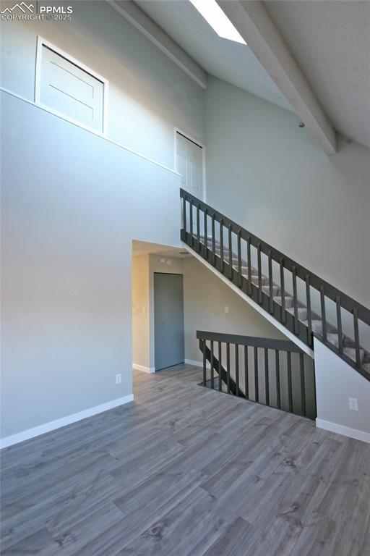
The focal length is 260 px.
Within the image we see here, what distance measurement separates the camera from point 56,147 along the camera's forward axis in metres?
3.12

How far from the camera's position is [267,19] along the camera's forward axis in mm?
2037

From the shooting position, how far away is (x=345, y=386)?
2779 mm

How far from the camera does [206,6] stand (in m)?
3.60

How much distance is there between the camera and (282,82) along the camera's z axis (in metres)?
2.46

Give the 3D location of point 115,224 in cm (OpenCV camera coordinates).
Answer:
(-99, -76, 365)

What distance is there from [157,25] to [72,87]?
8.63 ft

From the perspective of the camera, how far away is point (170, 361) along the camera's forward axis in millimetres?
5500

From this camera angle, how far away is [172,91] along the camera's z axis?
5.30 meters

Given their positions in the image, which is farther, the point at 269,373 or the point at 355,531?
the point at 269,373

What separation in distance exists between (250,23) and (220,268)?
2.78 m

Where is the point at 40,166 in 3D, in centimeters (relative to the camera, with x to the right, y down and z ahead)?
(-166, -128, 296)

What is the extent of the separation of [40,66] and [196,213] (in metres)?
3.30

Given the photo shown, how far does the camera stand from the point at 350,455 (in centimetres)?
242

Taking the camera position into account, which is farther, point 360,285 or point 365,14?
point 360,285

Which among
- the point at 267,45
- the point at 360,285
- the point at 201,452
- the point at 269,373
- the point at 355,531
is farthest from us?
the point at 269,373

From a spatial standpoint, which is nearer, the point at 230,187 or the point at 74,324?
the point at 74,324

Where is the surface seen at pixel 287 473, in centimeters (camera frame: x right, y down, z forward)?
(87, 165, 218)

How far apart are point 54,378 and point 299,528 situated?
2620 mm

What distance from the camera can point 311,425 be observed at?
2953 millimetres

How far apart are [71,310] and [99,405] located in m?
1.29

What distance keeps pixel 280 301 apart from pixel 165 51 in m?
5.32

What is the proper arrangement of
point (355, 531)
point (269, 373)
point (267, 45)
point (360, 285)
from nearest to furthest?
point (355, 531) < point (267, 45) < point (360, 285) < point (269, 373)
